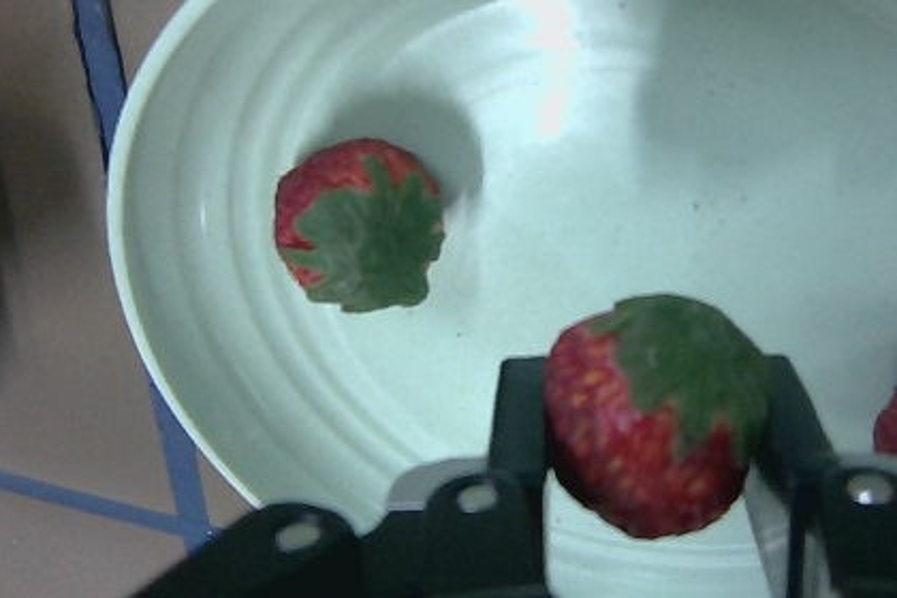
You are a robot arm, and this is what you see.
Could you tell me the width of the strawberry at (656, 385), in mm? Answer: The strawberry at (656, 385): about 29 millimetres.
